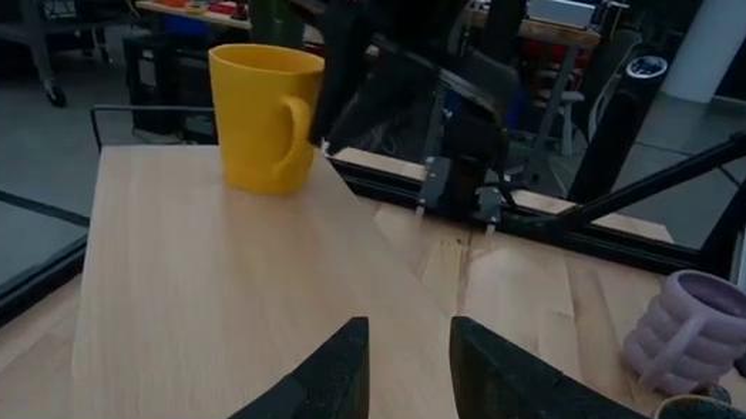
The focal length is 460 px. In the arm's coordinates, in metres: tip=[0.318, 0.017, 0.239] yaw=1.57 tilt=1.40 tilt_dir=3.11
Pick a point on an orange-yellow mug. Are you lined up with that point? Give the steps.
Orange-yellow mug: pixel (266, 77)
Where the gripper would land if it went straight down: below the picture
Offset right in the picture ~ -0.083 m
Offset up in the picture ~ 0.238 m
Picture right, in the arm's axes = (cos(yaw), sin(yaw)) = (cos(1.57), sin(1.57)) = (0.001, 1.000)
Picture up, in the arm's axes = (-sin(yaw), cos(yaw)) = (-1.000, 0.001)
Move = offset right * picture right + offset up * picture up = -0.083 * (0.001, 1.000) + 0.238 * (-1.000, 0.001) = (-0.238, -0.083) m
Goal = tip + move = (0.318, 0.017) + (-0.238, -0.083) = (0.080, -0.066) m
Distance to move = sqrt((-0.238)**2 + (-0.083)**2) = 0.252 m
Lined up (within 0.02 m)? 0.252 >= 0.02, so no
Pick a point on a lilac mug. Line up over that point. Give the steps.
Lilac mug: pixel (701, 322)
Where the gripper would land if it went straight down: below the picture
Offset right in the picture ~ 0.307 m
Offset up in the picture ~ 0.237 m
Picture right, in the arm's axes = (cos(yaw), sin(yaw)) = (cos(1.57), sin(1.57)) = (0.001, 1.000)
Picture up, in the arm's axes = (-sin(yaw), cos(yaw)) = (-1.000, 0.001)
Move = offset right * picture right + offset up * picture up = 0.307 * (0.001, 1.000) + 0.237 * (-1.000, 0.001) = (-0.237, 0.307) m
Goal = tip + move = (0.318, 0.017) + (-0.237, 0.307) = (0.081, 0.324) m
Distance to move = sqrt((-0.237)**2 + 0.307**2) = 0.388 m
Already lined up (within 0.02 m)? 0.388 >= 0.02, so no
